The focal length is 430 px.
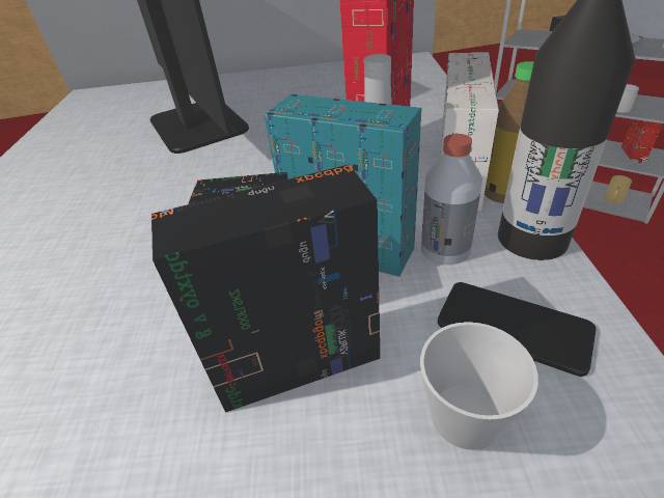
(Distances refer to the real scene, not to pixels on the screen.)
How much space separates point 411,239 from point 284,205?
10.45 inches

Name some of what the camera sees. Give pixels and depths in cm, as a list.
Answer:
- bottle [450, 202]: 49.0 cm
- monitor [188, 77]: 82.3 cm
- cup [476, 382]: 41.0 cm
- box [275, 281]: 33.9 cm

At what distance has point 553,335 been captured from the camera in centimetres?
44.8

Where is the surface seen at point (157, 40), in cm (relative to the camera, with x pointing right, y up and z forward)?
(-32.8, 39.0, 81.1)

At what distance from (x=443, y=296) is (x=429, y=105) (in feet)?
1.83

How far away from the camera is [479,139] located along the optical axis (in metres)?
0.56

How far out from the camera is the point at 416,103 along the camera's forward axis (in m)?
0.94

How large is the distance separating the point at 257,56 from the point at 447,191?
0.90 m

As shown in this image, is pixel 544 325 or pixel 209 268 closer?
pixel 209 268

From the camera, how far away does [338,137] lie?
452 mm

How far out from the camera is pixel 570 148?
0.44 m

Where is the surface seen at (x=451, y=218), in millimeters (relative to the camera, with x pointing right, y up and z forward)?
(140, 36, 504)

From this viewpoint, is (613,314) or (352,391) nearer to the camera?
(352,391)

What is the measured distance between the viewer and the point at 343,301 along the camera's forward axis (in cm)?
38.0

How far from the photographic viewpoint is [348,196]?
328 mm

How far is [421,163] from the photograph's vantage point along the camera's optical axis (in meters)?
0.75

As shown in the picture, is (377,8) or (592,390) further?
(377,8)

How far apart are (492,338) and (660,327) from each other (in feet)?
4.26
